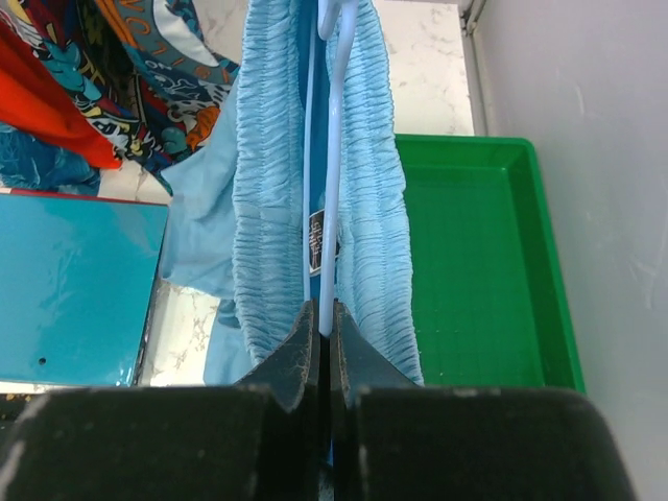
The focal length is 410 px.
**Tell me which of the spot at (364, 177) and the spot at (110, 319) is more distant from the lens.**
the spot at (110, 319)

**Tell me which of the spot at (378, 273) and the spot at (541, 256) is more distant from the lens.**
the spot at (541, 256)

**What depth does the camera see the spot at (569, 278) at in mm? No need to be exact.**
roughly 504 millimetres

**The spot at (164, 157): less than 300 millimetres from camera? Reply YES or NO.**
NO

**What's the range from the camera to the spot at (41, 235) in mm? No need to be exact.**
roughly 528 millimetres

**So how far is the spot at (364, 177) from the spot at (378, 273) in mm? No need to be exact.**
roughly 51 millimetres

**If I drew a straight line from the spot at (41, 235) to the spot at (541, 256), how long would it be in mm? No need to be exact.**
roughly 660 millimetres

